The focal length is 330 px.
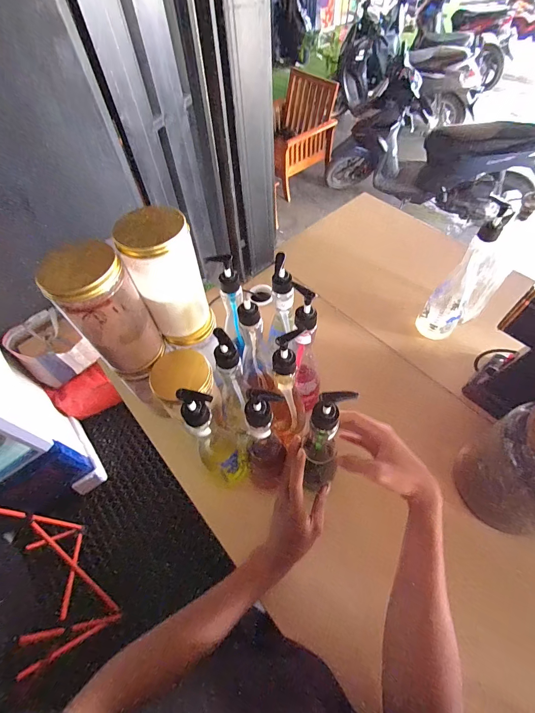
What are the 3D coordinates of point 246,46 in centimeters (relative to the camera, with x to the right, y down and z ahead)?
(-3.1, -45.6, 48.5)

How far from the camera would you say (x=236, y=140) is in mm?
567

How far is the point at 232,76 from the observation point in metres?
0.497

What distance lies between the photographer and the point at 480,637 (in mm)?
476

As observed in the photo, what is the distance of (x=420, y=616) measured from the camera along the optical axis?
371 mm

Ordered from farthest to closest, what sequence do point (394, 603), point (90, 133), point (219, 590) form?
point (90, 133) > point (219, 590) > point (394, 603)

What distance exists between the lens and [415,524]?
40.2 cm

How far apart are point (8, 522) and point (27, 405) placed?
1.544 ft

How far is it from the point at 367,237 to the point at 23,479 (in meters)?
1.471

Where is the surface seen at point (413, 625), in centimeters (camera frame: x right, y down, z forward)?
(16.4, 30.4, 37.3)

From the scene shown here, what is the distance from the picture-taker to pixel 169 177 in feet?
5.177

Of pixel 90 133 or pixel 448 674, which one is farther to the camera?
pixel 90 133

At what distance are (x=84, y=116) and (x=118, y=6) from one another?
0.352 metres

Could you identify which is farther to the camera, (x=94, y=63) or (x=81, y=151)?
(x=81, y=151)

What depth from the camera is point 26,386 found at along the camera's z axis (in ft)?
4.827

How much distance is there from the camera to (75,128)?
1.176 m

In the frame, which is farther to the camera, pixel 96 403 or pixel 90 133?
pixel 96 403

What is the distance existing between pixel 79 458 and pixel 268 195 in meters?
1.323

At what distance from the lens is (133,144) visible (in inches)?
52.84

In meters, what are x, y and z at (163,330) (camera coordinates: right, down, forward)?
(-0.164, -0.041, 0.520)

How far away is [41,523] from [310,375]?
4.291 ft

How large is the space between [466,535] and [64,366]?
1.580 metres

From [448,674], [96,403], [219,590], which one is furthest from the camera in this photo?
[96,403]
